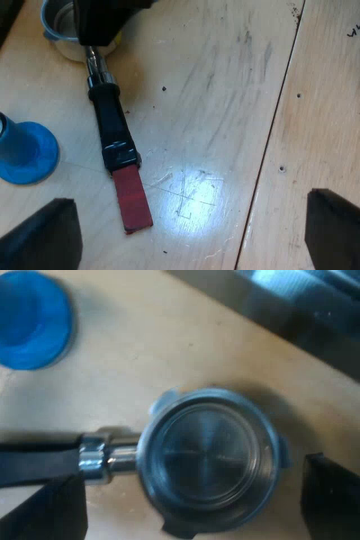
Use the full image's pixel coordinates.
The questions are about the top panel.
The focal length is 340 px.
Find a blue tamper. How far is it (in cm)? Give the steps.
Location: (22, 152)
Endpoints: (29, 121), (29, 184)
Size in the image = 184 - 121 = 63 px
True size: about 4.9 cm
Depth = focal length * true size / size in the image = 340 * 4.9 / 63 = 26.4 cm
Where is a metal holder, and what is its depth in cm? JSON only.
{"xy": [112, 129], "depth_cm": 26.4}
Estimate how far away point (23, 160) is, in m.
0.25
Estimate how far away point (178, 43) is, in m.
0.32
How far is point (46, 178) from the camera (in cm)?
27.4
